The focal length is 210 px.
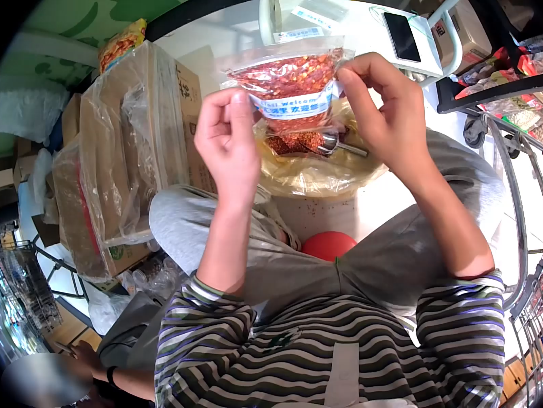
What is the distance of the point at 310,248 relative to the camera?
0.791 metres

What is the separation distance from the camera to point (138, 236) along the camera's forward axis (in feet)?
1.533

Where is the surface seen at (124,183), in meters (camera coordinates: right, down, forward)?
(-0.529, -0.078, 0.611)

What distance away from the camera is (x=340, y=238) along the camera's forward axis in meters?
0.717

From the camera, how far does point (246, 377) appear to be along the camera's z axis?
7.37 inches

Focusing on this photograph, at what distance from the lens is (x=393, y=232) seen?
0.349m

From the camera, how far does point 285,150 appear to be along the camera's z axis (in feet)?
2.233

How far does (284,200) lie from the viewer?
72.5 cm

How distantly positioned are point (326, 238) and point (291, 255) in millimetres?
381

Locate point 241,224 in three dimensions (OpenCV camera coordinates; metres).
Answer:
(-0.037, 0.025, 0.255)

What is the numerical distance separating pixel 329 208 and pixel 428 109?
567 mm

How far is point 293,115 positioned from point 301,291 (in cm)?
34.7

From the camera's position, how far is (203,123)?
0.620 ft

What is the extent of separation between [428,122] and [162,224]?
894 mm

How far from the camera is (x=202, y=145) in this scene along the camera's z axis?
198 millimetres

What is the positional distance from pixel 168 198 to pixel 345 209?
57.1cm

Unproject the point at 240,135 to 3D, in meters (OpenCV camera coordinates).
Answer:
(-0.029, -0.064, 0.189)

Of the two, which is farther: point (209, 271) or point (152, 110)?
point (152, 110)

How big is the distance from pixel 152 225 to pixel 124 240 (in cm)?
28.4
